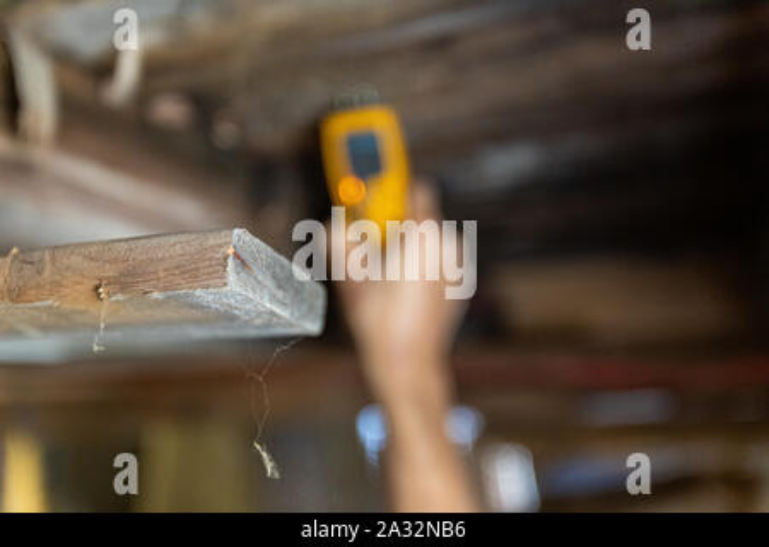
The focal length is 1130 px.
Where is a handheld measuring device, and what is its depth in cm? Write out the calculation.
Pixel: (366, 163)
Edges: (351, 106), (383, 235)
Apparent span = sqrt((383 - 351)^2 + (235 - 106)^2) = 133 px
Physical span ≈ 10.1 cm
Distance = focal length * physical span / apparent span = 1130 * 10.1 / 133 = 85.8 cm
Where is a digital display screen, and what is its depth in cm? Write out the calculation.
Pixel: (364, 154)
Edges: (359, 134), (368, 176)
Apparent span = sqrt((368 - 359)^2 + (176 - 134)^2) = 43 px
Physical span ≈ 3.3 cm
Distance = focal length * physical span / apparent span = 1130 * 3.3 / 43 = 86.7 cm
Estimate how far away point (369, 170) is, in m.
0.875
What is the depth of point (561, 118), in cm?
88.8
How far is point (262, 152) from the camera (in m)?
0.933
